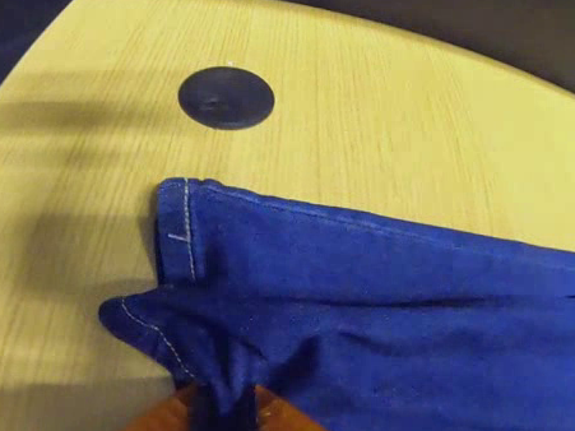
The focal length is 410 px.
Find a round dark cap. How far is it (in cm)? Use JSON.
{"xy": [227, 98], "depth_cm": 23.3}
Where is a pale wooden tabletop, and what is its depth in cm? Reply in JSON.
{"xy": [432, 128], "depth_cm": 23.4}
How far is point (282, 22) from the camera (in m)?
0.267
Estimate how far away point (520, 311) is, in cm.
15.9
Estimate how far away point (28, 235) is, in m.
0.185
